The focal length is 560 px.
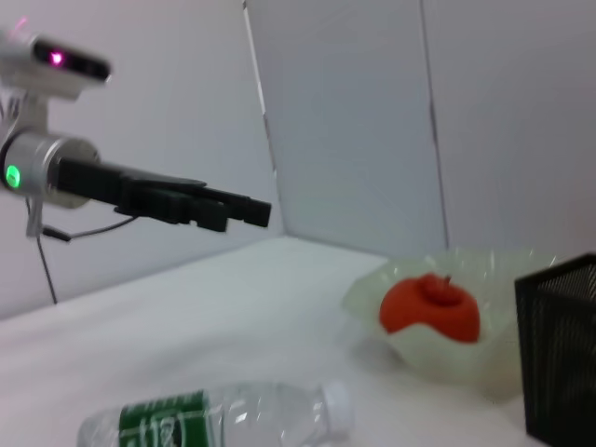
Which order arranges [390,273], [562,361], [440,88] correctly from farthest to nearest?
[440,88], [390,273], [562,361]

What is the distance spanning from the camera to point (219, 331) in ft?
2.078

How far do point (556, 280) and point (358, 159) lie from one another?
0.471 m

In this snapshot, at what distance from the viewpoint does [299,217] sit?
0.993 m

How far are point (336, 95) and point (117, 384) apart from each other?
1.602 ft

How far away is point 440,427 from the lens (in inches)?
15.57

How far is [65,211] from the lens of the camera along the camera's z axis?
845 millimetres

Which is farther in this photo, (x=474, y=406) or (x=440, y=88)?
(x=440, y=88)

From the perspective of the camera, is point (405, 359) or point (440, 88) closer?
point (405, 359)

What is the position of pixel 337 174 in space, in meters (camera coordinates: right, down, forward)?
(0.051, -0.077, 0.863)

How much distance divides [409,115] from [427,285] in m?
0.279

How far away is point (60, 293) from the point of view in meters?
0.853

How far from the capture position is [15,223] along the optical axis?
31.83 inches

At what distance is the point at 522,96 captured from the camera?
0.563 metres

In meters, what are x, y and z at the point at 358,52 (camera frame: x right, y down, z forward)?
(0.071, -0.228, 0.750)

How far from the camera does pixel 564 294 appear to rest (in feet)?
1.060

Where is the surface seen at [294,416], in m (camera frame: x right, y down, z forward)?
(-0.007, 0.135, 0.398)

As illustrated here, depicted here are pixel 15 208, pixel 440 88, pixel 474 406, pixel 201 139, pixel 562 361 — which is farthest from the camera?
pixel 201 139

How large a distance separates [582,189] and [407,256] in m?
0.277

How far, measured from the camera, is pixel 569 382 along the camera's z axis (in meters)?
0.331

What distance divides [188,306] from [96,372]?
0.568 ft

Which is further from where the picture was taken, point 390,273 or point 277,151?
point 277,151

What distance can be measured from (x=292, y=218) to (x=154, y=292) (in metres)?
0.299
